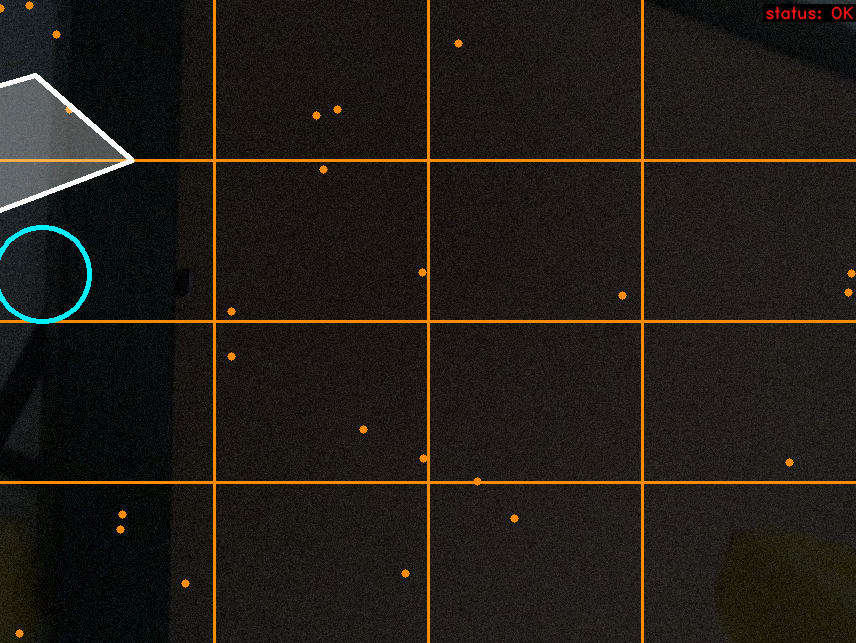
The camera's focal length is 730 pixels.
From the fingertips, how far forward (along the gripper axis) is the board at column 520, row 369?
It's 2.5 inches.
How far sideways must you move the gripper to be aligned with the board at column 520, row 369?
Should be 1.2 inches to the right.
